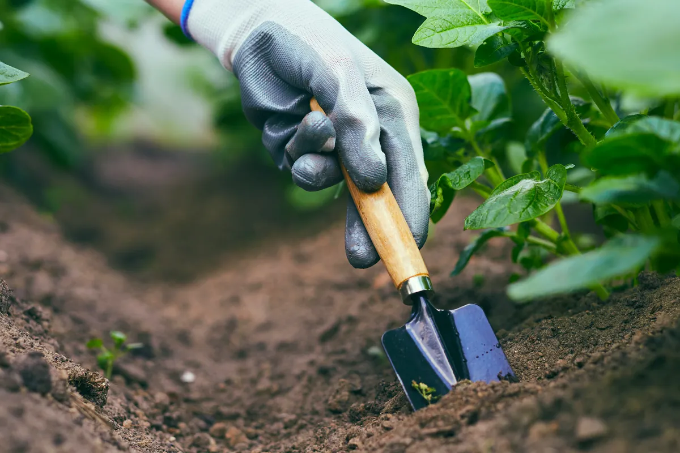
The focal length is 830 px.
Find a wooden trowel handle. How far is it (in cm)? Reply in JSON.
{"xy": [390, 234], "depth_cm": 47.5}
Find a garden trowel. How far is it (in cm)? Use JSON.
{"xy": [428, 326], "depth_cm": 46.7}
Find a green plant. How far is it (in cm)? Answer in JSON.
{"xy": [111, 353], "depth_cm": 56.4}
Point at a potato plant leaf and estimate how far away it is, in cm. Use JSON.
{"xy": [587, 268], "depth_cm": 35.5}
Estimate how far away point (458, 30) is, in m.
0.461
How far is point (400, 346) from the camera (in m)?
0.468
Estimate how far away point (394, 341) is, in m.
0.470
